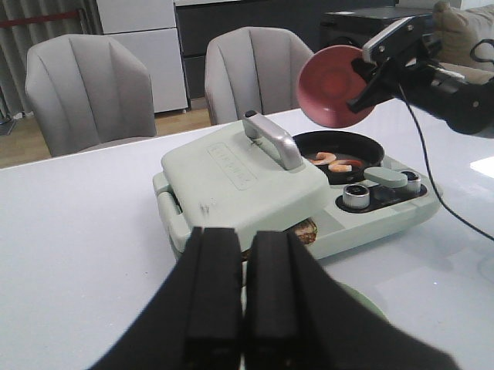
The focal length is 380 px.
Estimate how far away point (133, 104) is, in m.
1.70
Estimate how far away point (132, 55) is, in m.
1.68
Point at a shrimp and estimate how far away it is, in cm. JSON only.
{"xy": [342, 165], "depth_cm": 58.9}
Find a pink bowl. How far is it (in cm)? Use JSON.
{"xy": [328, 81], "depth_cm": 61.9}
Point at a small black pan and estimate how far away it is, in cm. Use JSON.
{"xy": [347, 146], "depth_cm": 66.0}
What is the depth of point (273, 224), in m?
0.41
